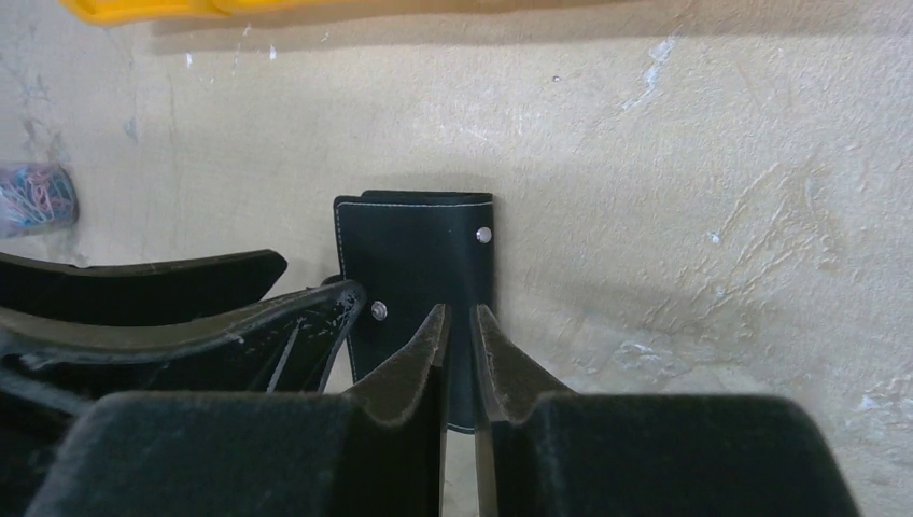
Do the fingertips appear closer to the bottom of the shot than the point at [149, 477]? no
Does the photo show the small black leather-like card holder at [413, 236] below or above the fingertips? above
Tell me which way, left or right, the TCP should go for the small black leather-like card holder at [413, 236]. left
